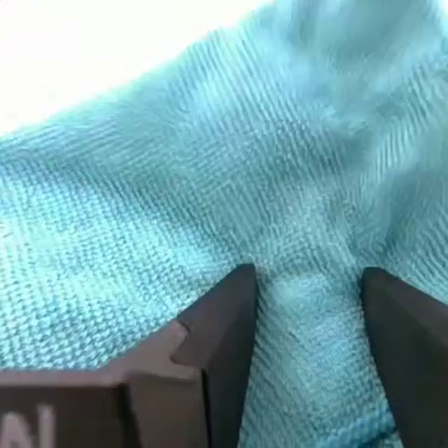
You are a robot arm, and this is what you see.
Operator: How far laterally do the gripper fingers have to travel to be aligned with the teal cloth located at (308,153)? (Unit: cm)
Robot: left by 0.1 cm
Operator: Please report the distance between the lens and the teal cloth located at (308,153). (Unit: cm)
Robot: approximately 12.1 cm
